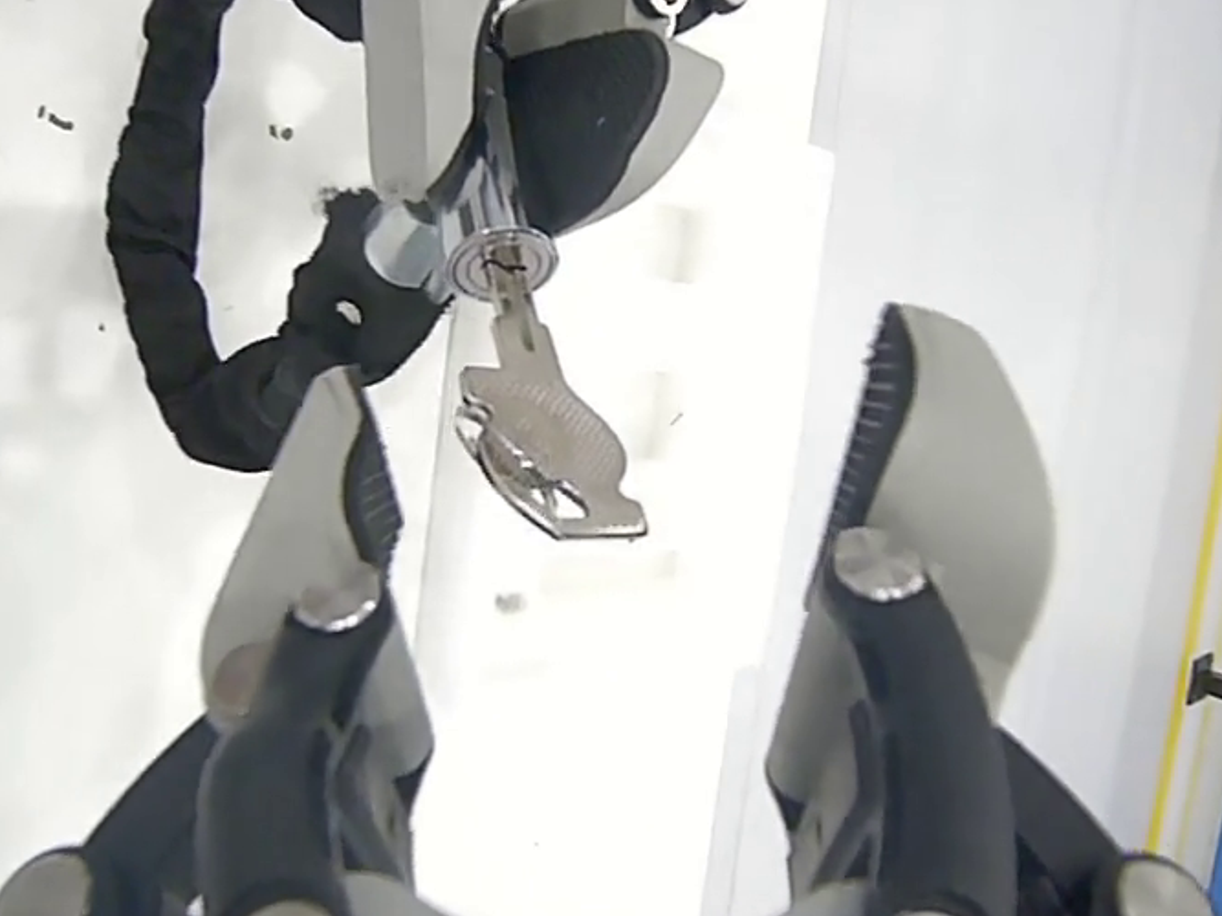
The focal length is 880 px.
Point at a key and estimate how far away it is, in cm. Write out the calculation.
Pixel: (550, 457)
Edges: (474, 454), (575, 394)
Apparent size = sqrt((575 - 474)^2 + (454 - 394)^2) = 117 px
True size ≈ 1.8 cm
Depth = focal length * true size / apparent size = 880 * 1.8 / 117 = 13.5 cm
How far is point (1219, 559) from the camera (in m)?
2.764
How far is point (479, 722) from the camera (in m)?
0.458
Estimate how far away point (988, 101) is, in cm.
167.9
